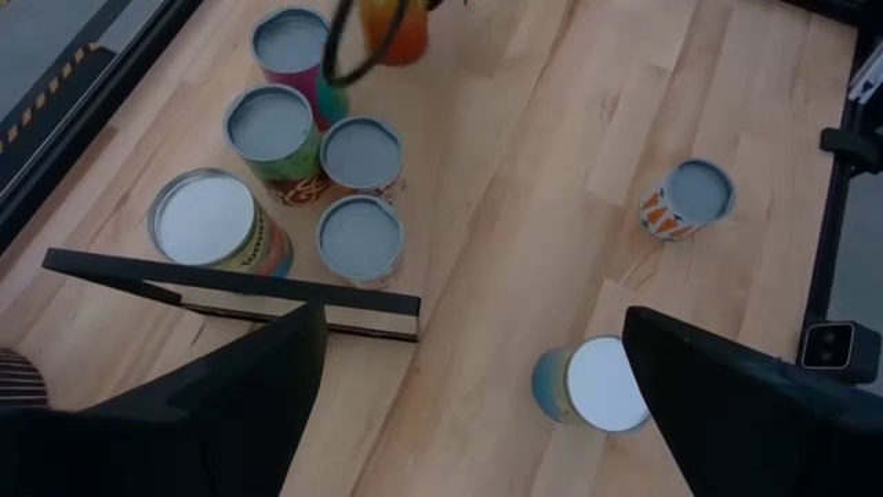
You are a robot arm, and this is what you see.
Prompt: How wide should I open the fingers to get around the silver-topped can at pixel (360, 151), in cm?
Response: 6.6

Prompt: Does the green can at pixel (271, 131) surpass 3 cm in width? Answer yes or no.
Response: yes

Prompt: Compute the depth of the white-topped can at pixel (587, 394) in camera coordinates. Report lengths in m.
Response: 0.311

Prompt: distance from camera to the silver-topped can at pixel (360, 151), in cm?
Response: 35.1

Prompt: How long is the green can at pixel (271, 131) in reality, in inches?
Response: 3.8

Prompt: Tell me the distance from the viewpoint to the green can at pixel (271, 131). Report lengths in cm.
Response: 32.3

